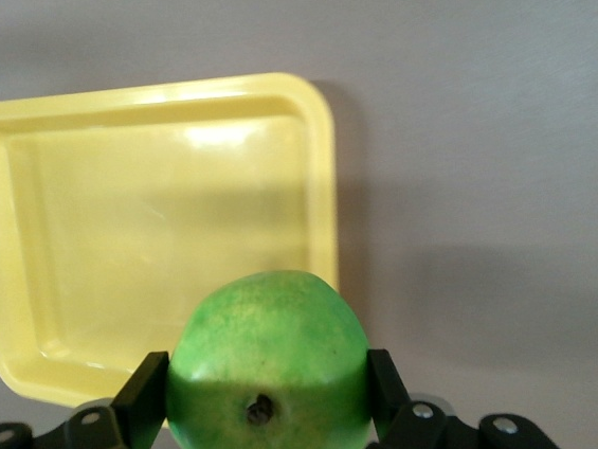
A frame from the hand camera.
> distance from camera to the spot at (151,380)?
5 inches or so.
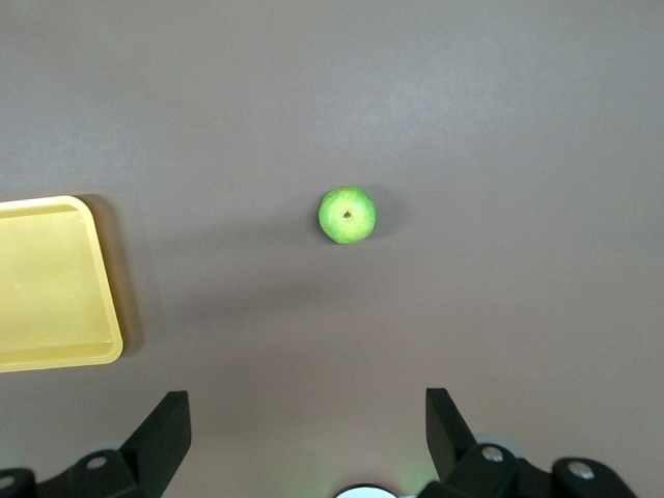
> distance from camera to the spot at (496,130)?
21 inches or so.
